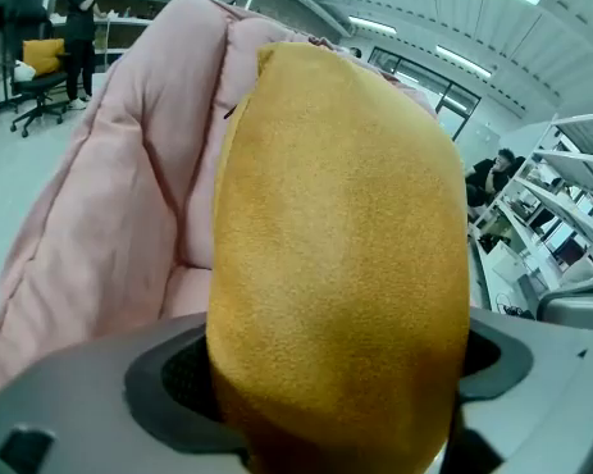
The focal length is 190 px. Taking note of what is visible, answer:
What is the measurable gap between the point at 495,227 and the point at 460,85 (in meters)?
4.024

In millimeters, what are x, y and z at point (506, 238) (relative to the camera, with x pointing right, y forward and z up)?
(2094, 1258, -82)

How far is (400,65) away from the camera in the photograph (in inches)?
132.05

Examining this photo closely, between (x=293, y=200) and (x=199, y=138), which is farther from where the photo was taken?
(x=199, y=138)

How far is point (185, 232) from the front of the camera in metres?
0.320

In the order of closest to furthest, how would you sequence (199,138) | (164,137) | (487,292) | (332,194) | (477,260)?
(332,194) < (164,137) < (199,138) < (487,292) < (477,260)

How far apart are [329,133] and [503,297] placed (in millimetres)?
1855

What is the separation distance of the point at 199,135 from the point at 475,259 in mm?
2463

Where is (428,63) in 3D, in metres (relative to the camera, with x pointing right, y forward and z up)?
(3.027, 2.879, 4.257)

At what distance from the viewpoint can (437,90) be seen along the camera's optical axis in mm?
3104

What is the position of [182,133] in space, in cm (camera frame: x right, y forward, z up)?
(-18.4, 26.5, 15.4)

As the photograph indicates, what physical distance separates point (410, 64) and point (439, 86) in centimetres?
96.6

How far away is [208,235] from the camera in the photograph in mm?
335

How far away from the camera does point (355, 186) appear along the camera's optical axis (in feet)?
0.222

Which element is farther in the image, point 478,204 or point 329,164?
point 478,204

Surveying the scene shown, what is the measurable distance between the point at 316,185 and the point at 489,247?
7.222 feet

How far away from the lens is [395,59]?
3.351 metres

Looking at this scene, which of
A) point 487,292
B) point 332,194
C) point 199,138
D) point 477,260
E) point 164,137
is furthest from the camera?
point 477,260

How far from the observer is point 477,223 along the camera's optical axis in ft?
6.005

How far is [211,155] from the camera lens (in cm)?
32.2

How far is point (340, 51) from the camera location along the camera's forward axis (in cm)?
30.3

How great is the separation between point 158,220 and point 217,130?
0.185 m

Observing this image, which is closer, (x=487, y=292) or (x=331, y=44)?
(x=331, y=44)
